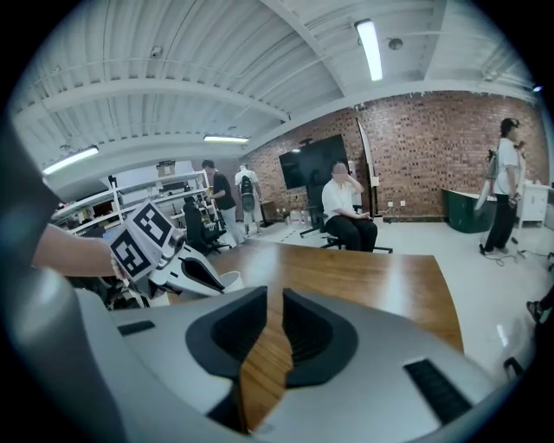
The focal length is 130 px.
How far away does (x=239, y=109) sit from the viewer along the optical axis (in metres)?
2.227

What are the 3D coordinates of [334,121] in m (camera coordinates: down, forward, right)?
(-2.064, 2.248, 1.230)

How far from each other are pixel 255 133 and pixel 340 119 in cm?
248.2

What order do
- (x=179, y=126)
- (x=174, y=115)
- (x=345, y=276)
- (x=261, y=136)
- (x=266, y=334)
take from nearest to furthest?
(x=266, y=334) < (x=345, y=276) < (x=174, y=115) < (x=179, y=126) < (x=261, y=136)

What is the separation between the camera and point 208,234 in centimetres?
241.9

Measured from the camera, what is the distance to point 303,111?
2.581 m

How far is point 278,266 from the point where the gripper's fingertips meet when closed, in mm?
443

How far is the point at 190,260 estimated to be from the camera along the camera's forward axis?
20.3cm

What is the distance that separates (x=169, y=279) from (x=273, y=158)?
3.808 meters

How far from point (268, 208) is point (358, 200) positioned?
2.606 m

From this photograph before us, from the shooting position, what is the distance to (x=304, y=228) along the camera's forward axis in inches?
116.77

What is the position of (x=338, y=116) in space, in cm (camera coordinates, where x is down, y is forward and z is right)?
(-215.3, 216.6, 129.0)

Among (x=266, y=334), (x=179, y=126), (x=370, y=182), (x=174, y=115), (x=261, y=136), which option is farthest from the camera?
(x=261, y=136)

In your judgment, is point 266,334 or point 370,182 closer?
point 266,334

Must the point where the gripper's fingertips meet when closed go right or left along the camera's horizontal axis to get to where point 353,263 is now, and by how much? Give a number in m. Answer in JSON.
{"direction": "right", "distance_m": 0.288}

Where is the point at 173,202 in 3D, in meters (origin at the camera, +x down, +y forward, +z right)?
(-0.518, 3.350, -3.116)

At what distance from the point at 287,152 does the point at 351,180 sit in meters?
1.390

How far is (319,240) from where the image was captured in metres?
2.248

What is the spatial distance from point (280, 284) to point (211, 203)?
3034mm

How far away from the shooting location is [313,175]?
2.149 meters

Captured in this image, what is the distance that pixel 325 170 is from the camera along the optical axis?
200.2 centimetres

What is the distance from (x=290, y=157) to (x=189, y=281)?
8.246ft

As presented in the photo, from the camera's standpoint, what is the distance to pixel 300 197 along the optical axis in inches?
113.85

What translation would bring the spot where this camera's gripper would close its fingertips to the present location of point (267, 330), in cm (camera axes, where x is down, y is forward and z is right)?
(21.6, 15.4, -1.3)

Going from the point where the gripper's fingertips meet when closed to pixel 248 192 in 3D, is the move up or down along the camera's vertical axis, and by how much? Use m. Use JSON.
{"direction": "up", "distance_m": 0.633}

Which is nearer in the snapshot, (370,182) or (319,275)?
(319,275)

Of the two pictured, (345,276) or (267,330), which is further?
(345,276)
